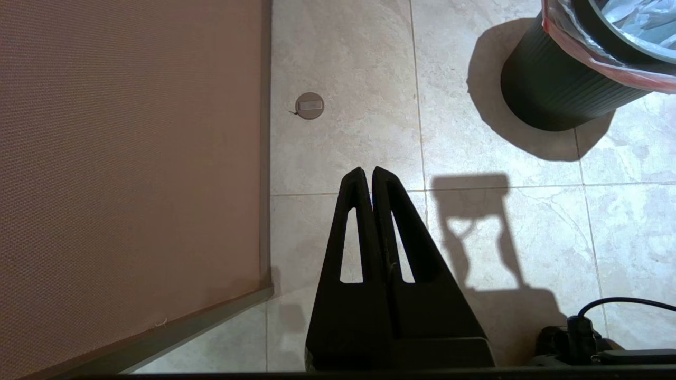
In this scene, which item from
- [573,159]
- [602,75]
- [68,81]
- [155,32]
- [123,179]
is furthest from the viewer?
[573,159]

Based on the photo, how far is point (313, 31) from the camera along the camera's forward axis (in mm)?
750

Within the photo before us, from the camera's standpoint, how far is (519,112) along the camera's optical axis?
676 mm

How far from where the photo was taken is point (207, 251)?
15.43 inches

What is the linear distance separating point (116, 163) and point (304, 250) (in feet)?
1.462

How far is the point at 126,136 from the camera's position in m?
0.263

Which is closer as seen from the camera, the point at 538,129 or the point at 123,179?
the point at 123,179

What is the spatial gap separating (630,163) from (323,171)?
0.596 meters

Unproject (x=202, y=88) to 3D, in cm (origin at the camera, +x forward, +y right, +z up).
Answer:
(40.6, -15.8, 12.4)

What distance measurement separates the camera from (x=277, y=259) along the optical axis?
0.663 meters

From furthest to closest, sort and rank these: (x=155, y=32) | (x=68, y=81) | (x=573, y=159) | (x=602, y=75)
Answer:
1. (x=573, y=159)
2. (x=602, y=75)
3. (x=155, y=32)
4. (x=68, y=81)

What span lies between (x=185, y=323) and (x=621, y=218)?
75.5 centimetres

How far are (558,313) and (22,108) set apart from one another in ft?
2.510

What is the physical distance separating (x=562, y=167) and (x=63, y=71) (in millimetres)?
758

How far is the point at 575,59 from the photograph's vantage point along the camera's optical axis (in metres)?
0.475

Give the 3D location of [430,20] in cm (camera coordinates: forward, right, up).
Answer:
(74.4, 20.5, 37.6)

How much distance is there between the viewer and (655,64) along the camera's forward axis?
403mm

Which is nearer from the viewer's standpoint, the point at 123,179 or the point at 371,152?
the point at 123,179

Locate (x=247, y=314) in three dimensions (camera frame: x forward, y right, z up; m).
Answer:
(0.648, -0.168, -0.229)

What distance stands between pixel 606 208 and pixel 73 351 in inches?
31.62

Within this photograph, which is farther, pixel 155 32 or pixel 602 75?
pixel 602 75

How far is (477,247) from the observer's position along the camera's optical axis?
646mm

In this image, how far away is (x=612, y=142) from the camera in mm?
666
